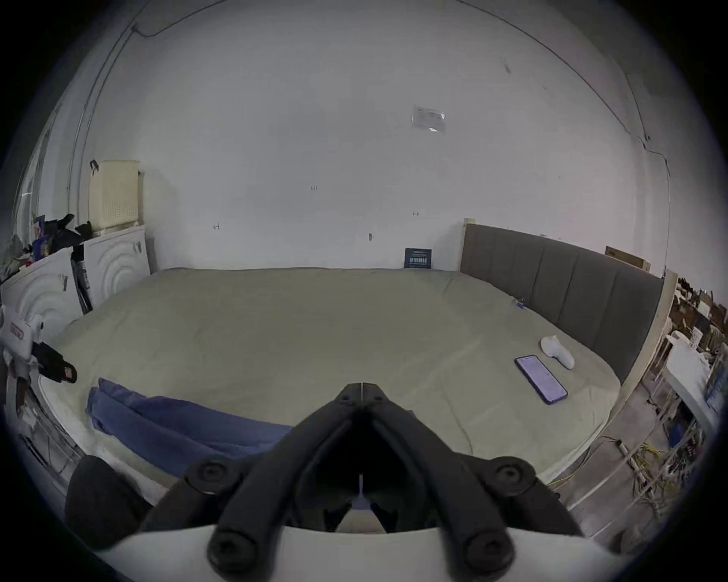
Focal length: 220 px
**Question:** Can you tell how far the surface at (520, 204) is from the camera in inches? Return JSON.
**Answer:** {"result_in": 48.9}

**Question:** For the log: distance between the surface at (433, 277) and the surface at (388, 336) in inches? Return JSON.
**Answer:** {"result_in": 25.3}

**Question:** The surface at (252, 259) — depth in inches? Return JSON.
**Answer:** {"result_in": 48.0}

**Question:** If I drew a straight line from the surface at (485, 416) to the surface at (328, 178), how long would it be in inches? Return JSON.
**Answer:** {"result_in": 49.8}

**Question:** Tell me how far into the scene the surface at (388, 336) sits, measured from the camera. Measure in inches. Return JSON.
**Answer:** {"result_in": 22.1}

**Question:** Estimate the extra distance from the camera to the surface at (485, 416) compared with the surface at (211, 438). Measure in inches. Return JSON.
**Answer:** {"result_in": 3.3}

